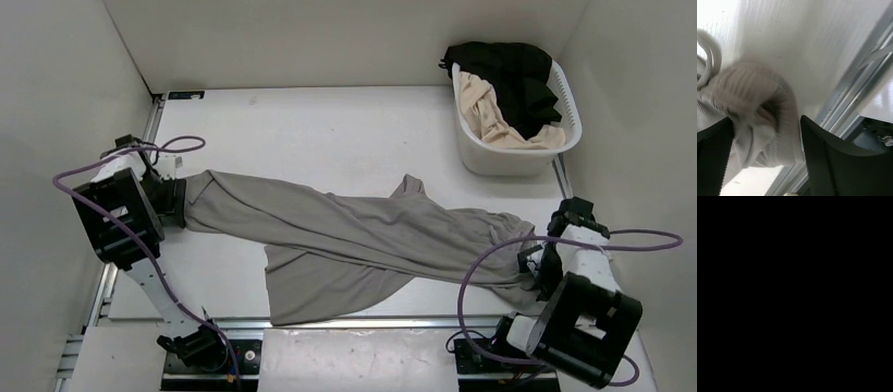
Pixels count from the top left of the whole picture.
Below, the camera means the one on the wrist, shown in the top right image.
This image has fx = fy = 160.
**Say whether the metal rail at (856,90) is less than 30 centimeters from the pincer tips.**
yep

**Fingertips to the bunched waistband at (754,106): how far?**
27 millimeters

